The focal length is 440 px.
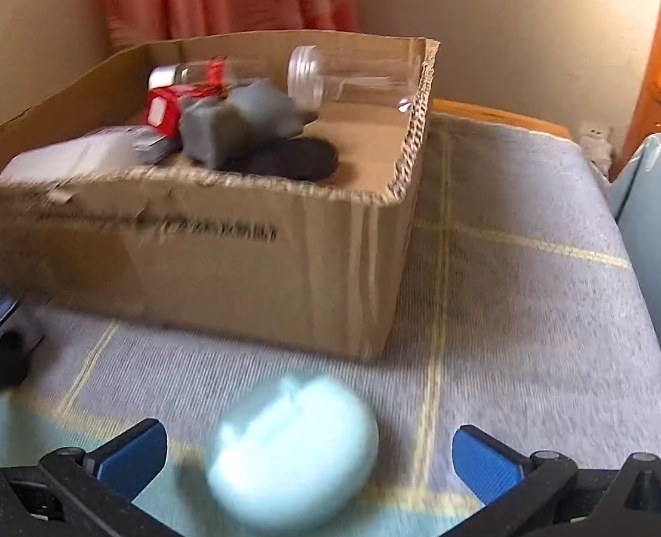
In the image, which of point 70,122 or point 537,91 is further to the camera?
point 537,91

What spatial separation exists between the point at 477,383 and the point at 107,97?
33.4 centimetres

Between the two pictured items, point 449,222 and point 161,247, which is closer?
point 161,247

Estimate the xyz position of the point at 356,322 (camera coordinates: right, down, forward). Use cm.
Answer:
(0.9, 1.9, 15.3)

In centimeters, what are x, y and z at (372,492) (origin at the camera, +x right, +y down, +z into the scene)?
(1.5, 7.5, 13.6)

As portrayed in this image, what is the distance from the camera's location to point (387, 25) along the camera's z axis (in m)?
0.919

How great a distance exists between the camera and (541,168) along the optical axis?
29.9cm

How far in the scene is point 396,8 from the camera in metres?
0.886

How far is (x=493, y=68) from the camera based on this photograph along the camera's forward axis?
927mm

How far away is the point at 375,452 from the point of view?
135 mm

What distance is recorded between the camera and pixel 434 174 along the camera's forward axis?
0.935ft

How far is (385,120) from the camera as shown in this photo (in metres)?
0.312

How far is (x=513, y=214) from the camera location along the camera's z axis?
25.5cm

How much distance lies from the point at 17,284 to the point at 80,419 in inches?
3.61

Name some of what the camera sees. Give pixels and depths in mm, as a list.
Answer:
- pale case (294,454): 126 mm

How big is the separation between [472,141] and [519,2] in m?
0.764

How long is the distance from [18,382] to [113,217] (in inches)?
3.86
